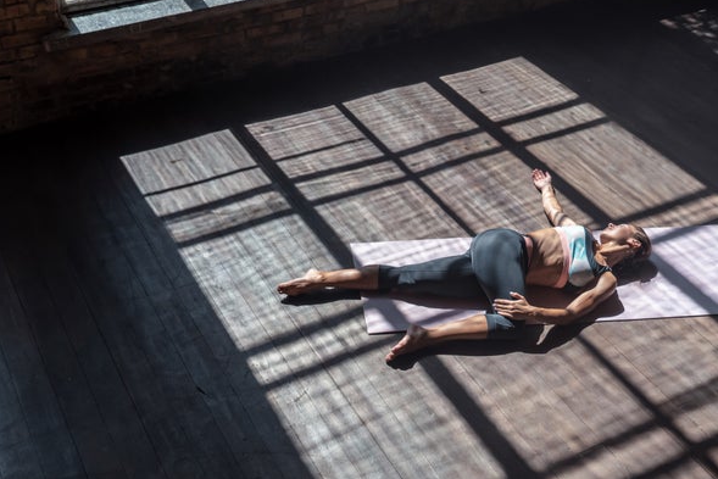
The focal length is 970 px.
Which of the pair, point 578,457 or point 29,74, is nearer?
point 578,457

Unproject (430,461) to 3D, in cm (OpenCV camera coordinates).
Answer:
(27, 84, 366)

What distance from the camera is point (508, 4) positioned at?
6.61 meters

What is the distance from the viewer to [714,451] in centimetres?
378

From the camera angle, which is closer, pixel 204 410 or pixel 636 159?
pixel 204 410

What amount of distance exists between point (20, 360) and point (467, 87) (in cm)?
320

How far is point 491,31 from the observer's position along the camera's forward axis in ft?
21.4

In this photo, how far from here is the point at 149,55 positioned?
18.0 ft

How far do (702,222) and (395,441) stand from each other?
2181 millimetres

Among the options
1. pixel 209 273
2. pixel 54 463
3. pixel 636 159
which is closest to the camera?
pixel 54 463

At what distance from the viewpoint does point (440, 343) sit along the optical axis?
4.12 meters

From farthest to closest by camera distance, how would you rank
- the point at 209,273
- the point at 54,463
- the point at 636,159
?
the point at 636,159, the point at 209,273, the point at 54,463

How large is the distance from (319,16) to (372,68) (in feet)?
1.52

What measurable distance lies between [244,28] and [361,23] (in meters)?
0.81

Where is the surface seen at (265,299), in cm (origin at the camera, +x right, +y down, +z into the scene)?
(-42, 27, 432)

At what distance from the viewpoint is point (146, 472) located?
3.55m

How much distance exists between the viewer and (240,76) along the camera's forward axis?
584 cm

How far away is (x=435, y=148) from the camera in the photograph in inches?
212

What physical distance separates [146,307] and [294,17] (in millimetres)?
2338

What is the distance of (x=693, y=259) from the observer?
468 centimetres

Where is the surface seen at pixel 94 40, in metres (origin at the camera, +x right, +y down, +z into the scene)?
(-1.42, -1.07, 5.19)

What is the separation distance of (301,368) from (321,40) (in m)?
2.67
